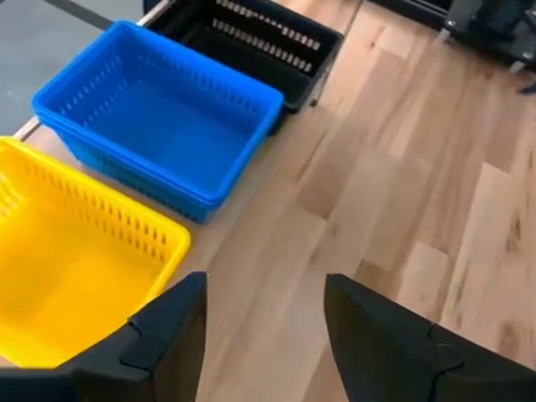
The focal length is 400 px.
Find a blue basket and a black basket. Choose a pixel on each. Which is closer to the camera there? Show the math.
Blue basket: at (159, 116), depth ~ 36.0 cm
Black basket: at (252, 34), depth ~ 42.3 cm
Comparison: 36.0 < 42.3
Closer: blue basket
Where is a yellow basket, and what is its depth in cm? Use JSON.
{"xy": [29, 254], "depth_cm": 31.0}
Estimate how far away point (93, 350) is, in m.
0.065
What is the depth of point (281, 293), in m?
0.361
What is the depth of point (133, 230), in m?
0.281
